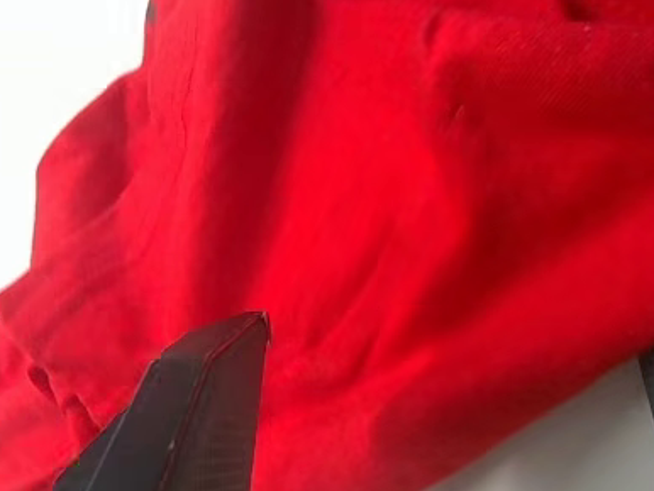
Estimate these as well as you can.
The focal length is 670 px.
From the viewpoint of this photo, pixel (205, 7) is 14.9 cm away.
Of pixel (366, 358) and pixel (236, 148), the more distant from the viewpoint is pixel (236, 148).
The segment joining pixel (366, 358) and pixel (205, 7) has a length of 8.7 cm.
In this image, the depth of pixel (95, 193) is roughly 18.4 cm.
